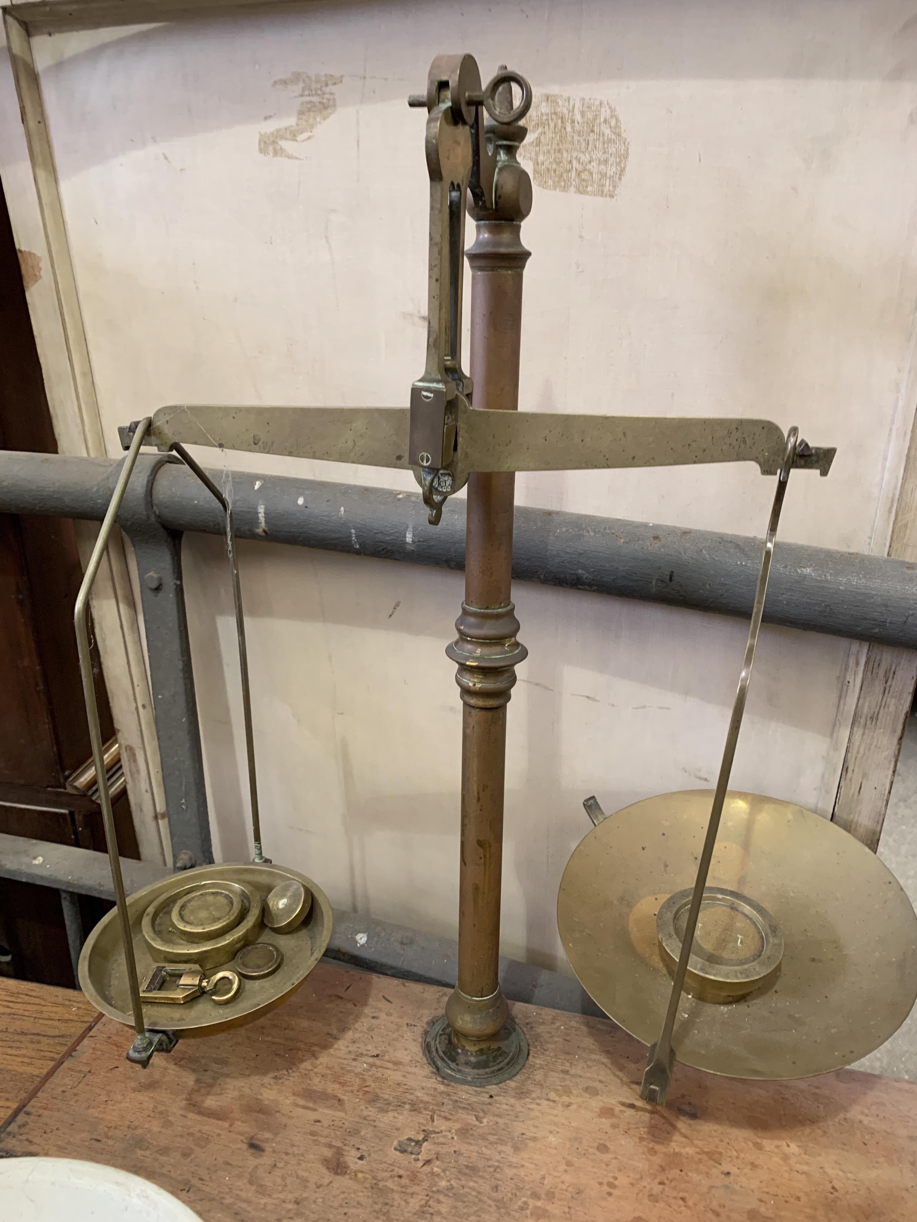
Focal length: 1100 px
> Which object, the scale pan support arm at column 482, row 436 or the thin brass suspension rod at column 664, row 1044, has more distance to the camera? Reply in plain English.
The thin brass suspension rod is deeper.
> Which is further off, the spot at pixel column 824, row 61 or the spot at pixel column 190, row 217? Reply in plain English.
The spot at pixel column 190, row 217 is further away.
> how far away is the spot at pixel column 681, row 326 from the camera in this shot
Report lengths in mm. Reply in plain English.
It's 964 millimetres away.
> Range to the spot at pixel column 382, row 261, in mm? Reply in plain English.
1043 millimetres.
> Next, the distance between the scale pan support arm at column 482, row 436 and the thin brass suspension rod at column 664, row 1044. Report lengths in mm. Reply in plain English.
I'd say 451 millimetres.
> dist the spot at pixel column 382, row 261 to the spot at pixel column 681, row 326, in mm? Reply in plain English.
It comes to 292 millimetres.
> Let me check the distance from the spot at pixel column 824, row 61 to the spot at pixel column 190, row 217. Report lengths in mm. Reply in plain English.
Somewhere around 606 millimetres.
